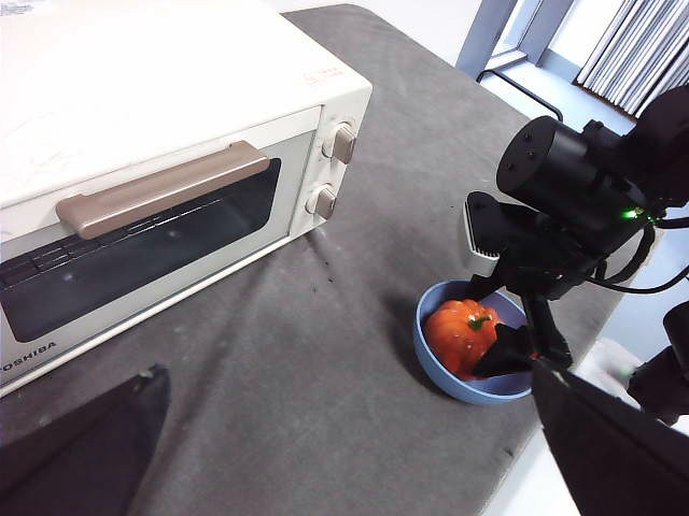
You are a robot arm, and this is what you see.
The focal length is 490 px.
How far into the scene is the spot at <438, 127>, counting from the camera?
=> about 83.8 cm
Check: the spot at <614, 216> nearer than 60 cm to camera?
=> yes
What's the straight distance from the spot at <401, 307> over to the spot at <614, 216>?
=> about 24.8 cm
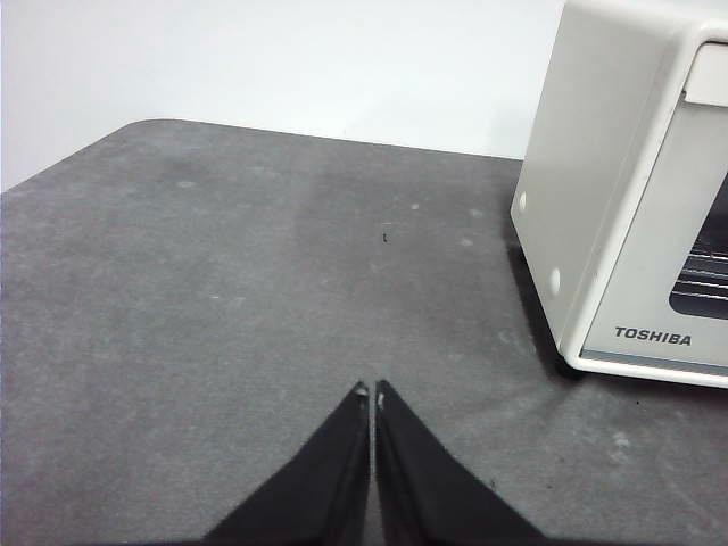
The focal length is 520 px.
How far into the scene is the spot at <240, 416>, counting from the camera?
=> about 27.6 cm
Check: the spot at <1, 233> nearer than 18 cm to camera?
=> no
What's the straight distance from the spot at <1, 233> over to the spot at <395, 196>?
=> about 35.7 cm
